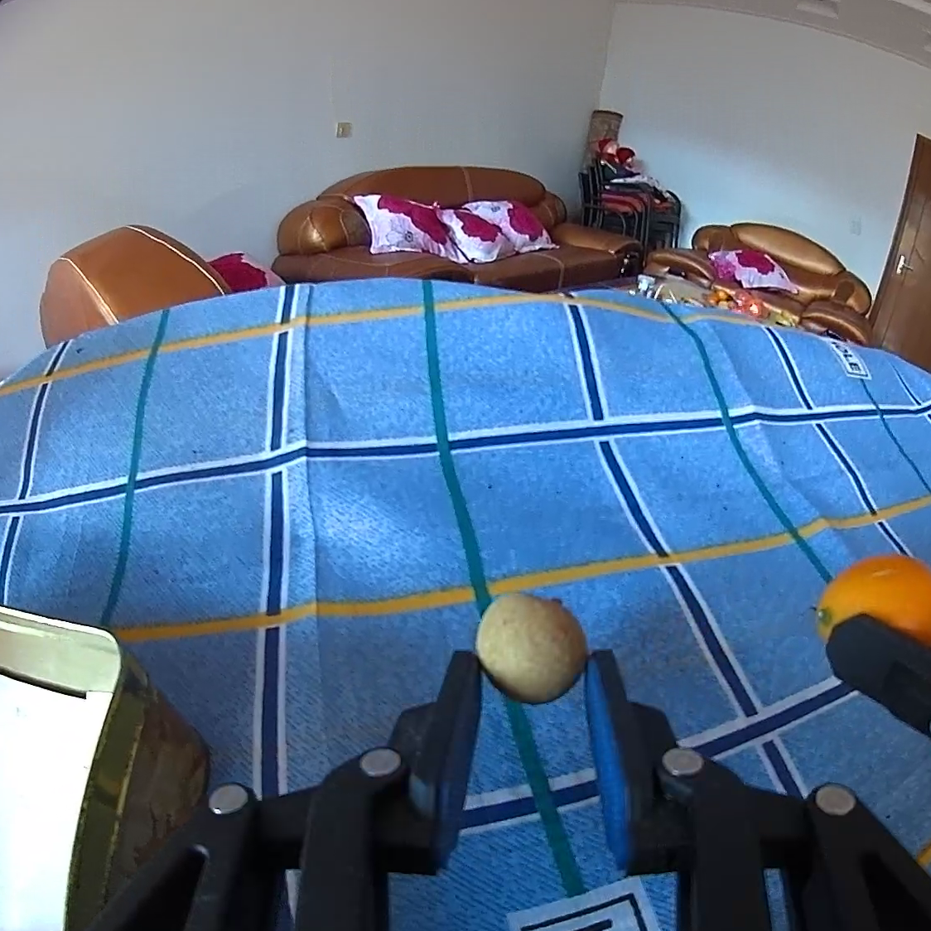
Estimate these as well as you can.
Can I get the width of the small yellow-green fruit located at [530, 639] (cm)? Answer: 2.6
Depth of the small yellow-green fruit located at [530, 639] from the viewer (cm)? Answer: 11.1
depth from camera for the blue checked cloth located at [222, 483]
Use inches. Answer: 7.6
